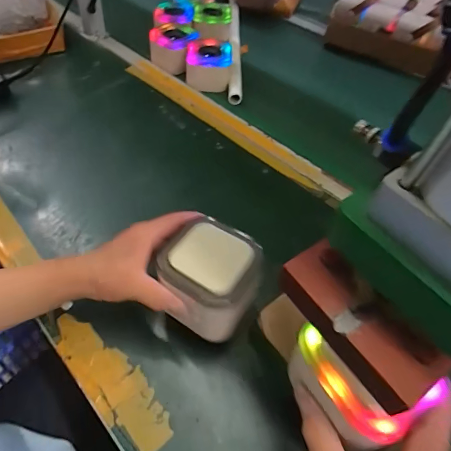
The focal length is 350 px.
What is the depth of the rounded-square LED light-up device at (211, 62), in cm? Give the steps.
Edges: (209, 38), (209, 92)
Physical size ≈ 11.1 cm
Size in pixels = 92 - 38 = 54 px
Depth = focal length * physical size / size in pixels = 350 * 11.1 / 54 = 71.9 cm
